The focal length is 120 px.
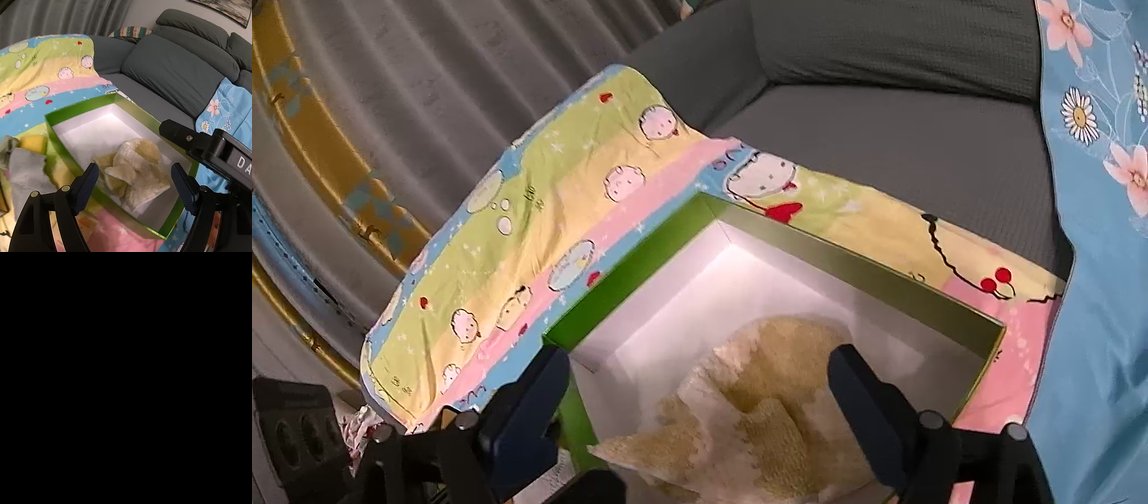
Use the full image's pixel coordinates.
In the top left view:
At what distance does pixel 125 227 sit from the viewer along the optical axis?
0.143 metres

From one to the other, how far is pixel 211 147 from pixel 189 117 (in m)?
0.573

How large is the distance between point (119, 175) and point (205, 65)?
726mm

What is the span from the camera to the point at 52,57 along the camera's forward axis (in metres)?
0.384

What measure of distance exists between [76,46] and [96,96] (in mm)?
311

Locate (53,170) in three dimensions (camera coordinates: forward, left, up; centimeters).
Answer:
(18.8, 14.0, -8.3)

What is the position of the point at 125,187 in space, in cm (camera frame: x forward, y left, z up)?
(16.8, 0.2, -9.5)

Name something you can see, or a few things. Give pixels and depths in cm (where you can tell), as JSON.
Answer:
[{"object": "cartoon-print blanket", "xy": [39, 64]}, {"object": "green box", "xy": [82, 108], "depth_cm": 25.7}]

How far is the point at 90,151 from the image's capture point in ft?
0.802

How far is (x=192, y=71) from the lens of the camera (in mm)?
528

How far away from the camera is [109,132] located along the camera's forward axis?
30.2 cm

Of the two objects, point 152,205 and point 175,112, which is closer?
point 152,205

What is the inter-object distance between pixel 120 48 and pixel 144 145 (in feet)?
2.397

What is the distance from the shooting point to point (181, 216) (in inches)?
6.92

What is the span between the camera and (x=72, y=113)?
0.239 metres

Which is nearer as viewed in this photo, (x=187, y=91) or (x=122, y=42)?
(x=187, y=91)

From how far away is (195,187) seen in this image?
67 millimetres

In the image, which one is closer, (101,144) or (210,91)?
(101,144)
